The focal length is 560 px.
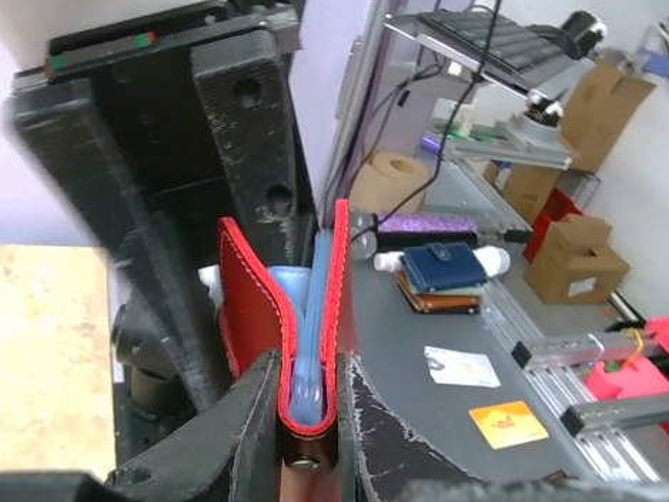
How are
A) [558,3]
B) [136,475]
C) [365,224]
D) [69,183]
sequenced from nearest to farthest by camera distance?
[136,475] → [69,183] → [365,224] → [558,3]

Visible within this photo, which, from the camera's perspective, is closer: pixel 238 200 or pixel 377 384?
pixel 238 200

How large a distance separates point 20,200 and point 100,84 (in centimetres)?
62.2

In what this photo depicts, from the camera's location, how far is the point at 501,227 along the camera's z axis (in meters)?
1.071

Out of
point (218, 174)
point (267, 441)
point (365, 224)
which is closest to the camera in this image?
point (267, 441)

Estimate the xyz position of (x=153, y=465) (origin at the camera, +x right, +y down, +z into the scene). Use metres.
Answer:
(-0.025, 0.030, 0.075)

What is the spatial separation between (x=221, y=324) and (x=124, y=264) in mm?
35

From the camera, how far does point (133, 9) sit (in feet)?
0.484

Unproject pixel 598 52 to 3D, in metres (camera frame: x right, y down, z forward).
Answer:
(1.256, -0.946, 2.653)

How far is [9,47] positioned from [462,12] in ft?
2.004

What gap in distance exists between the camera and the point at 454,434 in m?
0.607

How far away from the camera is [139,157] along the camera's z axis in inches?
6.68

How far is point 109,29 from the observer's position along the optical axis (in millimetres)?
149

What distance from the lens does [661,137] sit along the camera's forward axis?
8.424ft

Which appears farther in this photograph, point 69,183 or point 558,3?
point 558,3

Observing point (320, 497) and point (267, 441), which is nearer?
point (267, 441)

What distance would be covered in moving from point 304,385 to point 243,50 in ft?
0.277

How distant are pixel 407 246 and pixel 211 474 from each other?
80.3 cm

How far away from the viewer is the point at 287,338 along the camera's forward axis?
134mm

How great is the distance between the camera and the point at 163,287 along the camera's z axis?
168 mm

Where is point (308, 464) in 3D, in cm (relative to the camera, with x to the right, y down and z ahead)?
(-0.6, 4.8, 12.2)

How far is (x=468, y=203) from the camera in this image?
44.40 inches

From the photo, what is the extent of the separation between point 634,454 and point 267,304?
678 millimetres
